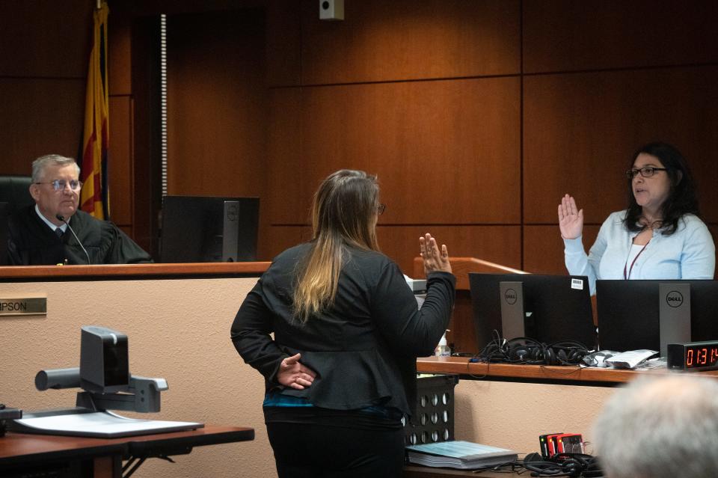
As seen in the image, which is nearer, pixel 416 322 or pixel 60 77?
pixel 416 322

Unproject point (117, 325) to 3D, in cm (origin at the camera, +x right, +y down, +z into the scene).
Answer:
(-89, 32, 649)

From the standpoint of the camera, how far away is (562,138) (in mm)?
10790

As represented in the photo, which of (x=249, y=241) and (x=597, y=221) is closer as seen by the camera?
(x=249, y=241)

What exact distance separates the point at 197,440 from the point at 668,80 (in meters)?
6.53

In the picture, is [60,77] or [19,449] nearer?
[19,449]

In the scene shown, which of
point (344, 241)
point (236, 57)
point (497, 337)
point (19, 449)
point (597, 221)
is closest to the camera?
point (19, 449)

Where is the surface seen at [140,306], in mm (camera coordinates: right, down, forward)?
(-816, 251, 6566)

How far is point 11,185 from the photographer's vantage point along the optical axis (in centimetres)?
912

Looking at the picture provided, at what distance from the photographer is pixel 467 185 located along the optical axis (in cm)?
1125

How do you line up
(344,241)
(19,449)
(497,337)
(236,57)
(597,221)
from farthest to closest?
(236,57) > (597,221) > (497,337) > (344,241) > (19,449)

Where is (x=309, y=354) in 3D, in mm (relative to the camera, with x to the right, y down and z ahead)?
(-136, 314, 4801)

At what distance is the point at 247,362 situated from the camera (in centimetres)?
509

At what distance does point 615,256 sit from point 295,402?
274 cm

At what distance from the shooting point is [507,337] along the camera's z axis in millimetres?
5996

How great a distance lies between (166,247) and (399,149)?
417 cm

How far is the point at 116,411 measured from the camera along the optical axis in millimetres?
6643

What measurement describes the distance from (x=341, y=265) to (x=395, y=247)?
22.7 ft

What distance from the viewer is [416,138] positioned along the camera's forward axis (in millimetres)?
11478

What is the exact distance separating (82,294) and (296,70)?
18.8ft

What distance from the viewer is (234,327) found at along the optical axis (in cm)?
510

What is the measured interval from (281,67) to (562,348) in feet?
22.0

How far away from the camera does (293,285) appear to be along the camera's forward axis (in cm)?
483
